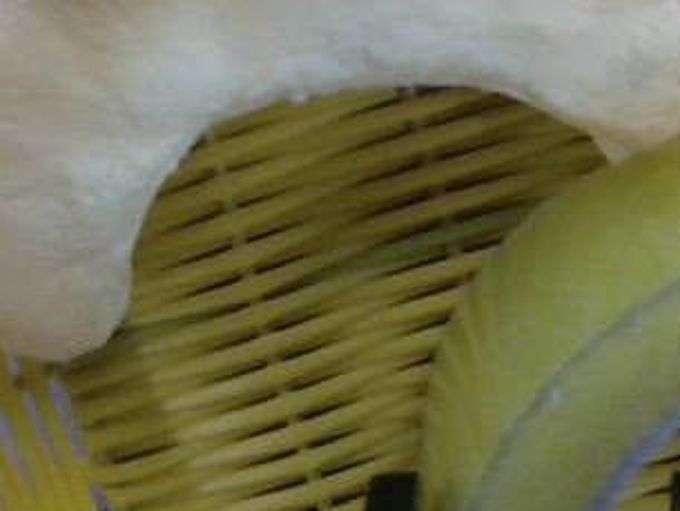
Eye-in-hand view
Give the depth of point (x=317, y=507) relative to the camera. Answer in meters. 0.190 m
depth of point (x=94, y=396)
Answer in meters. 0.184 m
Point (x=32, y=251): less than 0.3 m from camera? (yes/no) Yes
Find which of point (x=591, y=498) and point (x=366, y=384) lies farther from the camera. Point (x=366, y=384)
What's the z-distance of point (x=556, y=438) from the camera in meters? 0.128 m
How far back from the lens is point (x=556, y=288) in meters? 0.140 m
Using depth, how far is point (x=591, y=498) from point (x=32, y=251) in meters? 0.079 m
